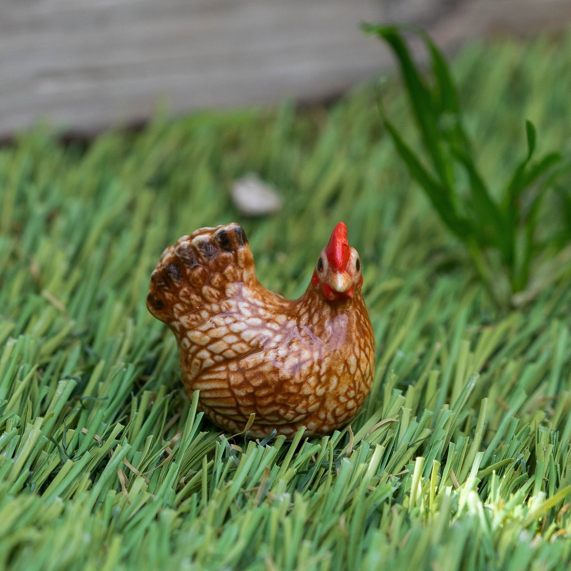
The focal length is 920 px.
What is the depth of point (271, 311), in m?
0.156
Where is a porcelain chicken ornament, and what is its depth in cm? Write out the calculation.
Position in the image: (266, 335)
Edges: (157, 265), (364, 397)
Apparent size = √((364 - 157)² + (397 - 265)²) = 246 px
True size ≈ 4.1 cm
Distance from the camera = focal length · true size / apparent size = 920 · 4.1 / 246 = 15.3 cm
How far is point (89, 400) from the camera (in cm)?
16.5
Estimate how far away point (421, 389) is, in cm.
17.4
